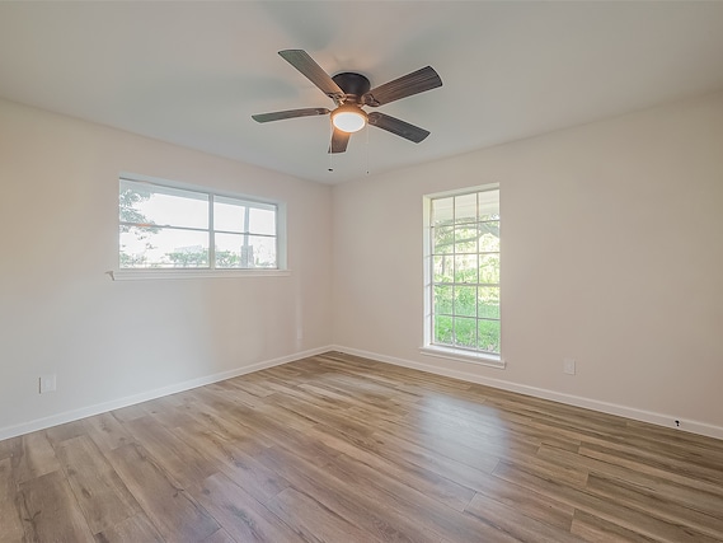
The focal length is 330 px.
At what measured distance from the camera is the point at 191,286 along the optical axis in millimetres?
3455

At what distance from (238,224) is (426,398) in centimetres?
292

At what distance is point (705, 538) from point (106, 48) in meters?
3.98

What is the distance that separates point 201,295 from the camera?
3540 mm

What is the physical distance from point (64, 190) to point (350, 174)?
295 centimetres

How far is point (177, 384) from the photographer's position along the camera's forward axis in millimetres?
3323

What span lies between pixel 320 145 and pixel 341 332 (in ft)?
8.91

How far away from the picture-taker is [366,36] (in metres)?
1.80

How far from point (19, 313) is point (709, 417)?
522 centimetres

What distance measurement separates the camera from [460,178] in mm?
3682

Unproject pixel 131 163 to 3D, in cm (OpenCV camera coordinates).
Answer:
(-215, -101, 303)

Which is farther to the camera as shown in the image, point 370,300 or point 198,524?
point 370,300

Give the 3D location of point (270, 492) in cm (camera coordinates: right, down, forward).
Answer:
(-51, 124, 183)

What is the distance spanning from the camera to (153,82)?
2.22 meters

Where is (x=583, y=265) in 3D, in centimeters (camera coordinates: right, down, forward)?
(198, -6, 294)

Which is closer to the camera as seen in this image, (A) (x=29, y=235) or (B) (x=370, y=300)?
(A) (x=29, y=235)

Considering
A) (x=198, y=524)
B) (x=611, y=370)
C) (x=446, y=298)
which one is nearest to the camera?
(x=198, y=524)

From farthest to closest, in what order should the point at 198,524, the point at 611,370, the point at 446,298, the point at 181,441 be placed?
the point at 446,298, the point at 611,370, the point at 181,441, the point at 198,524

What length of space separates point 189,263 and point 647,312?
4.29 metres

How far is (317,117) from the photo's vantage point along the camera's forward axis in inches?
108

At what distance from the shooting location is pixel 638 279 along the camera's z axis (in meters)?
2.69

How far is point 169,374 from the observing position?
328 centimetres

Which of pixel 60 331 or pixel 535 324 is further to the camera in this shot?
pixel 535 324
